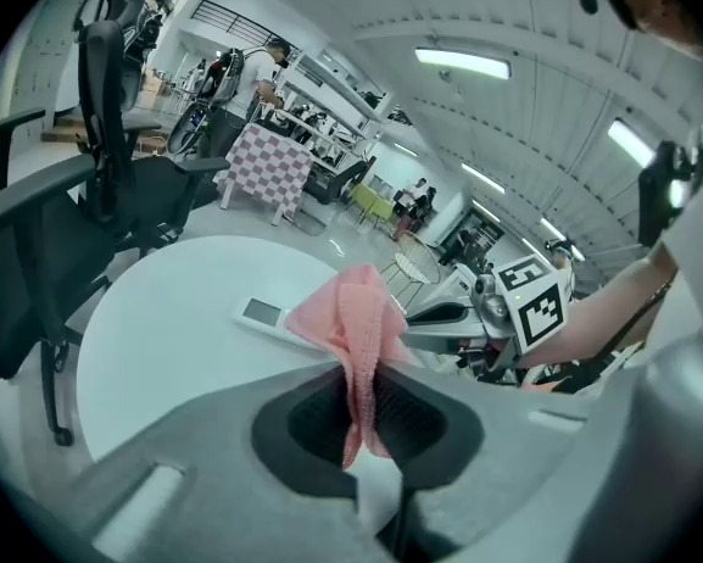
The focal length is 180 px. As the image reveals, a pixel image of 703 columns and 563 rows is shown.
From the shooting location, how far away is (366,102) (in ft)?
7.69

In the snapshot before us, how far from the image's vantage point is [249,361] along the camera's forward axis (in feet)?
0.65

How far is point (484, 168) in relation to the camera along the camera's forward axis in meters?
3.48

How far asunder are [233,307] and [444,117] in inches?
184.66

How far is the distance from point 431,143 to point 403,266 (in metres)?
4.39

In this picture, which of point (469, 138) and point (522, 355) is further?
point (469, 138)

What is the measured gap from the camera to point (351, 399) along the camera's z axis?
9.4cm

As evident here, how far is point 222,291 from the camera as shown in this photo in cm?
23.6

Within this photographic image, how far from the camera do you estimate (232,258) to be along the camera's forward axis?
28.5 cm

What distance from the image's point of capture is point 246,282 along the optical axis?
276 mm

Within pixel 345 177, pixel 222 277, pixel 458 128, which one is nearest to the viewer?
pixel 222 277

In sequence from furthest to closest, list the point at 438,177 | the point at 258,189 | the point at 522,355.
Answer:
the point at 438,177 → the point at 258,189 → the point at 522,355

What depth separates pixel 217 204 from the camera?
1442mm

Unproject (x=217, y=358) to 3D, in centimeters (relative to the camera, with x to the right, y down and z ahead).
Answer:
(-15.1, 8.8, 17.6)

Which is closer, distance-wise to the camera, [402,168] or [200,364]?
[200,364]

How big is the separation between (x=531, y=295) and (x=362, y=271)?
163mm

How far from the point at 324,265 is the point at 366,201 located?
3631 mm

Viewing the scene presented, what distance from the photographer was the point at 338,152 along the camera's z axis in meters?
3.49

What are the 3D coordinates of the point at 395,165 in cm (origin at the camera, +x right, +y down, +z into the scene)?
(117.1, -316.8, 437.8)

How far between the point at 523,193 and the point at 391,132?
3.72m

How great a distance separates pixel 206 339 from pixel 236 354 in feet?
0.13

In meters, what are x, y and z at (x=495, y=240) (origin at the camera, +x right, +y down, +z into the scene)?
(3.998, -1.110, 4.222)

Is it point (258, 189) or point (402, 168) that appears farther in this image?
point (402, 168)
